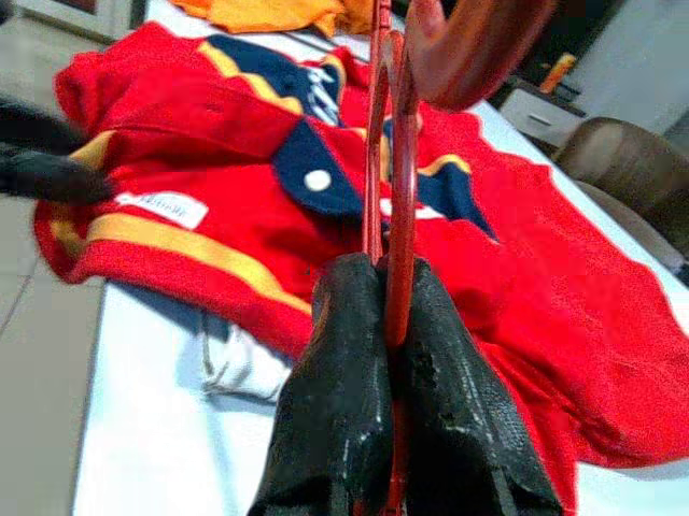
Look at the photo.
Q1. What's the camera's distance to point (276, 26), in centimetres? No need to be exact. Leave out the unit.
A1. 67

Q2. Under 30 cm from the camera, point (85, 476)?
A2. yes

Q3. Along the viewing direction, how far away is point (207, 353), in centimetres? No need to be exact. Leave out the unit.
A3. 21

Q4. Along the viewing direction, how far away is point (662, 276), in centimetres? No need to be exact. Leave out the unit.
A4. 59

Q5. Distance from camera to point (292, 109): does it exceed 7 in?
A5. yes

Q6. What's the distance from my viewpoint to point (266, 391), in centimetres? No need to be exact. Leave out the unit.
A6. 20

